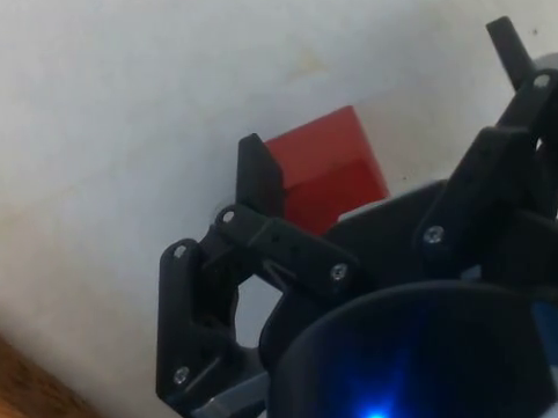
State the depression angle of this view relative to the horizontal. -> about 58 degrees
